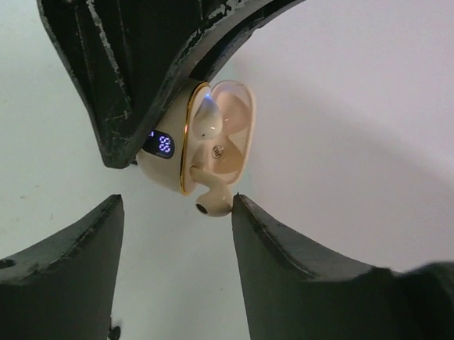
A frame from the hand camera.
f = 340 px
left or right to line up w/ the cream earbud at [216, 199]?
Right.

